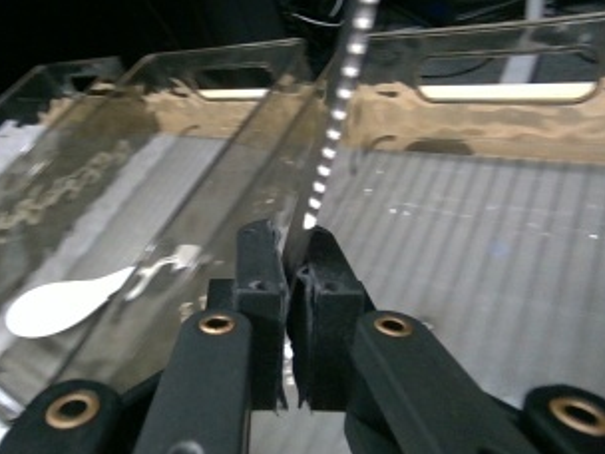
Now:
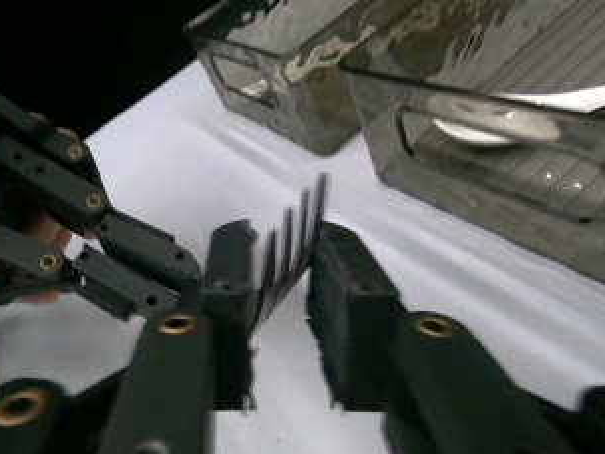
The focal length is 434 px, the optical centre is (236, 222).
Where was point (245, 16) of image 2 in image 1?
out of view
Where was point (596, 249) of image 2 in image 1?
hidden
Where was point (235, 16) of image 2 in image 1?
out of view
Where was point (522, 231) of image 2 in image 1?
hidden
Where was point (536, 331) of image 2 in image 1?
out of view
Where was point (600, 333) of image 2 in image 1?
out of view
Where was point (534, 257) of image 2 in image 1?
hidden
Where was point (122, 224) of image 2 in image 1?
out of view
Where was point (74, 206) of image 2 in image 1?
moved
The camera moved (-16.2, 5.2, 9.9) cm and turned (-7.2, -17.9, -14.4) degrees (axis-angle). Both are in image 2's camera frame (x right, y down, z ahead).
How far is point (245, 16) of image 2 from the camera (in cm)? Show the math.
Match in image 1: out of view, so can't triangulate
Depth by eye ≈ 36.7 cm
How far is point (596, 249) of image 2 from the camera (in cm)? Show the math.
Match in image 1: hidden, so can't triangulate
Depth by eye ≈ 15.2 cm
